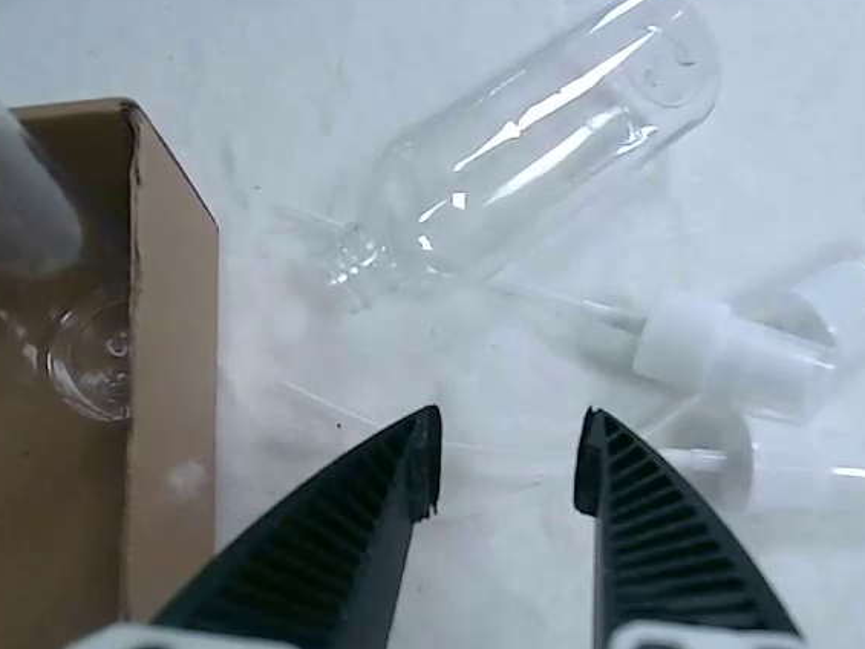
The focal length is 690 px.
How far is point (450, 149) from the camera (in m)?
0.21
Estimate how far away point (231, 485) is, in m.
0.18
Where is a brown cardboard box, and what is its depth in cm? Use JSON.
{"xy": [97, 510], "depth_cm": 17.3}
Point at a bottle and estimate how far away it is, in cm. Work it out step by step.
Pixel: (625, 81)
Opposite edges: (324, 280), (709, 38)
Size in the image = sqrt((709 - 324)**2 + (280 - 38)**2) = 455 px
Real size ~ 14.3 cm
Depth = focal length * real size / size in the image = 690 * 14.3 / 455 = 21.7 cm
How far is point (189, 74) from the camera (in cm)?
22.6
